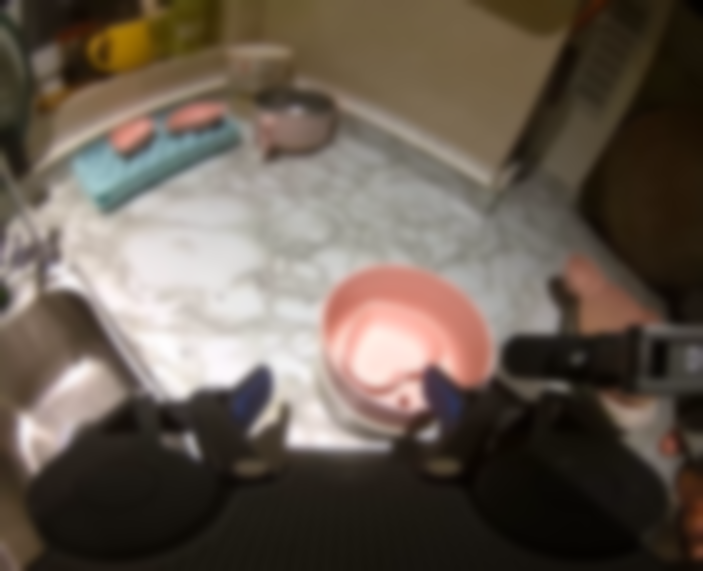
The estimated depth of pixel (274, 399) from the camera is 24.5 cm.
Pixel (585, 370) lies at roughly 9.3 cm from the camera.
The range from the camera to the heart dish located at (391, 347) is 24.3 cm.
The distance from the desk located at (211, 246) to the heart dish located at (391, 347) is 21.0 cm.
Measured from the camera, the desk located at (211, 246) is 32.0 cm away.
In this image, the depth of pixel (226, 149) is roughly 43.0 cm.
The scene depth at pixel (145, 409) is 7.5 cm.
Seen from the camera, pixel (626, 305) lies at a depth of 33.2 cm.
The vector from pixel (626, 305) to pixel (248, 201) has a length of 51.7 cm.
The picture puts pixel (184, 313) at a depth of 27.0 cm.
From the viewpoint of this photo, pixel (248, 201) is 37.1 cm away.
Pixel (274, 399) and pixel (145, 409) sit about 17.7 cm from each other.
